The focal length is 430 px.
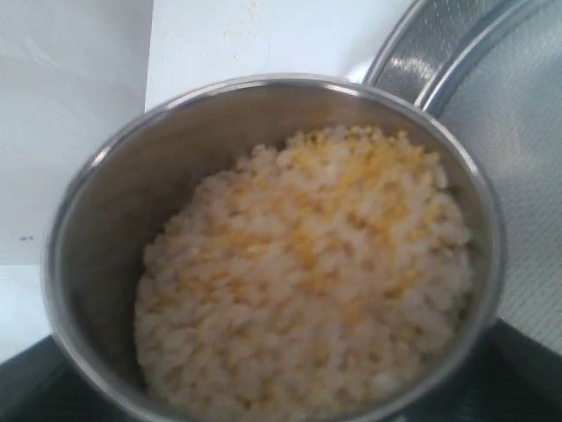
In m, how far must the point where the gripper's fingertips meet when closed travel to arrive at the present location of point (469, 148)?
0.126

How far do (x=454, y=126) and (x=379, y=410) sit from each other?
0.557 ft

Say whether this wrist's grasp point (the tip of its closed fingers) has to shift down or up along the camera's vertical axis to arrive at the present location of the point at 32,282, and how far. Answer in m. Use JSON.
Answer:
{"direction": "down", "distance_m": 0.065}

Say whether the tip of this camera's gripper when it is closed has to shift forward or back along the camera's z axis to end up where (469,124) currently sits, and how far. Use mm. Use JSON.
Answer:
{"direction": "forward", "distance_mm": 81}

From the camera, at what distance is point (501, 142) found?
18.9cm

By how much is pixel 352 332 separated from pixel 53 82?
0.487 m

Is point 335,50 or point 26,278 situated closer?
point 335,50

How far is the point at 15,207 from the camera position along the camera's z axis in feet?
1.473

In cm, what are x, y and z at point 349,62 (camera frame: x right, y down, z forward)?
(4.4, -8.2, 27.6)

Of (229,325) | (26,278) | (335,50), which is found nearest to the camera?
(229,325)

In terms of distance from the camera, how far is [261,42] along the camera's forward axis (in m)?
0.354

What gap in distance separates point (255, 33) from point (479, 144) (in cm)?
22.7

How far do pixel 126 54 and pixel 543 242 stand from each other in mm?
493

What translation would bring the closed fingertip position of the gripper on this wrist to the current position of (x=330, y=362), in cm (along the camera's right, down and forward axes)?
(0.7, -0.2, -4.5)

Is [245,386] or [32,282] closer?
[245,386]

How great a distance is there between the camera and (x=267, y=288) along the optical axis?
89 mm

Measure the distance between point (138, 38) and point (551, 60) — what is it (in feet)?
1.555

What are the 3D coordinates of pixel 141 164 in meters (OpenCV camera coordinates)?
(-0.033, -0.006, 0.103)

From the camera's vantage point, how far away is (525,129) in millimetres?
183

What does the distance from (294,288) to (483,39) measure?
16.5 centimetres

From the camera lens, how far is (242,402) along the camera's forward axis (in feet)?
0.208

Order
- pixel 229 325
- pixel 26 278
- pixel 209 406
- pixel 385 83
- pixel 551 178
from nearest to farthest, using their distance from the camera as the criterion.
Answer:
pixel 209 406 < pixel 229 325 < pixel 551 178 < pixel 385 83 < pixel 26 278

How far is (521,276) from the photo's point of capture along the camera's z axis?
17.2 centimetres

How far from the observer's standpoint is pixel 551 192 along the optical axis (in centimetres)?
17.2

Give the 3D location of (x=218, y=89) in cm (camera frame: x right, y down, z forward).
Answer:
(-1.5, -2.4, 10.3)

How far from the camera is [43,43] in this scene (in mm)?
462

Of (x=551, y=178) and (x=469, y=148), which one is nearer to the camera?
(x=551, y=178)
